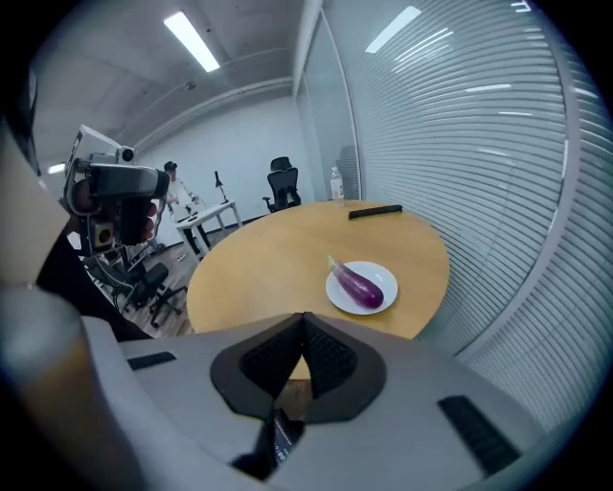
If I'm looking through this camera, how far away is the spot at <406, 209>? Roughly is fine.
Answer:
About 64 centimetres.
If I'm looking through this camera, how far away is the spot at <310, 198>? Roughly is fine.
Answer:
About 319 centimetres.
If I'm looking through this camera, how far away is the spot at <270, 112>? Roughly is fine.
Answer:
About 225 centimetres.
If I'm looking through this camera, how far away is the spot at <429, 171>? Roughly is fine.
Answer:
About 44 centimetres.
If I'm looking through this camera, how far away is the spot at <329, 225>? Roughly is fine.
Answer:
About 63 centimetres.
